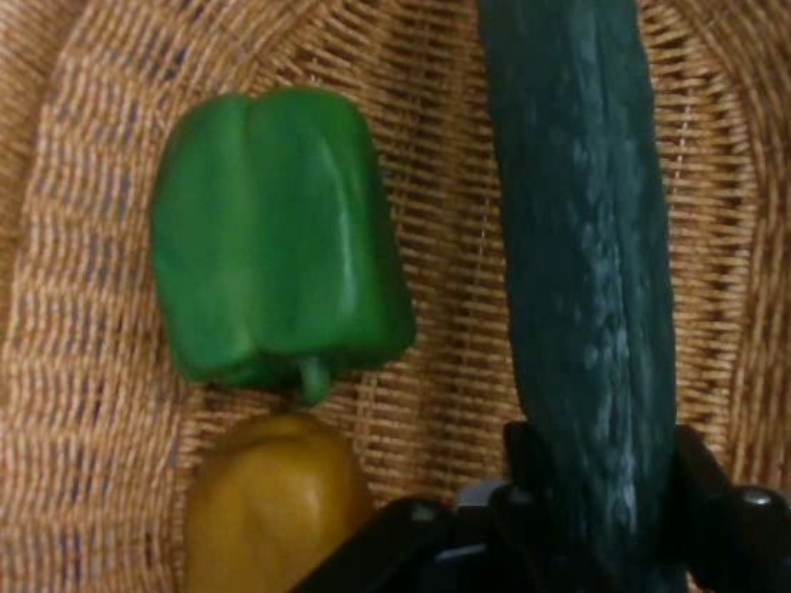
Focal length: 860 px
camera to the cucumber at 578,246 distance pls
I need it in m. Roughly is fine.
0.15 meters

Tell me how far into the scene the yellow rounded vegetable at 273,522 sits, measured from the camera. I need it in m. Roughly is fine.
0.23 meters

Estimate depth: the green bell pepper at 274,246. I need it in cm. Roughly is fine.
23 centimeters

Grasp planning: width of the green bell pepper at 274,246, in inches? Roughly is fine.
3 inches

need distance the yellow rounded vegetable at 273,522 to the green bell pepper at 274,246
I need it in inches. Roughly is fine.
3 inches

